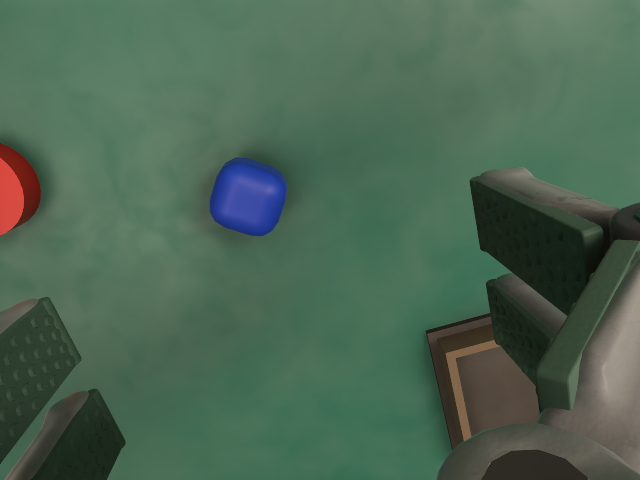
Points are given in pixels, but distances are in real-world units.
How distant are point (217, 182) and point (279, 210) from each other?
0.104 ft

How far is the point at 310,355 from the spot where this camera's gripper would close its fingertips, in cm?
16.0

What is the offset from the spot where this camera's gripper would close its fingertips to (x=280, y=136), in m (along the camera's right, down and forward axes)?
(-0.011, -0.075, 0.110)

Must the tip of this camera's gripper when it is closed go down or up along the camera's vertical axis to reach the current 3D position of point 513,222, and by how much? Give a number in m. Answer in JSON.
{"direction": "up", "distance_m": 0.026}

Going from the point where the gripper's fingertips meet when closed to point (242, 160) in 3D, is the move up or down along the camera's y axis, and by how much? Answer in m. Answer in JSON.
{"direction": "up", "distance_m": 0.060}

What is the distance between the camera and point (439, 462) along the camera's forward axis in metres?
0.312

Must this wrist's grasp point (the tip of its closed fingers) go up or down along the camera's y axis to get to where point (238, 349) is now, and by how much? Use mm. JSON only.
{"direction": "down", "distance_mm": 44}

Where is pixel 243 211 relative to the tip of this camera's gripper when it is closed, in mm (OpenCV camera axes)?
(-26, -35, 86)

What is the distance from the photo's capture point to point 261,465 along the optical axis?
30.3 centimetres

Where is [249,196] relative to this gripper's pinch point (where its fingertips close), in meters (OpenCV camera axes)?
(-0.023, -0.042, 0.084)

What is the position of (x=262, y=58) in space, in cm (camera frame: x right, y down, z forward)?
(-2.8, -8.9, 22.5)

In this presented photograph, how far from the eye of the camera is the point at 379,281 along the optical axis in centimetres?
26.6

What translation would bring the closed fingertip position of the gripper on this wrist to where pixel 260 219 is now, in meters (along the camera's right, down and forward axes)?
(-0.018, -0.032, 0.089)

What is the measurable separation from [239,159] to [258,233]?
3.7cm

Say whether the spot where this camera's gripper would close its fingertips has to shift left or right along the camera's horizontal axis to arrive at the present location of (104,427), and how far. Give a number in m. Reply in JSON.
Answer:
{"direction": "left", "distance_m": 0.050}

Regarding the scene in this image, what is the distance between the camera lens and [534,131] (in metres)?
0.245

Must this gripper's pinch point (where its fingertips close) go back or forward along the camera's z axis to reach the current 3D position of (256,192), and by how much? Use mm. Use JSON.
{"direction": "forward", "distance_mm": 84}

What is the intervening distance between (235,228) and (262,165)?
0.110 feet

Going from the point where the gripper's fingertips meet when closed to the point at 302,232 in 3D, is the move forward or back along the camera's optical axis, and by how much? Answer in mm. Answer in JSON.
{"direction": "forward", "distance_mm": 127}

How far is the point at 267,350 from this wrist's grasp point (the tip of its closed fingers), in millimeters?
157
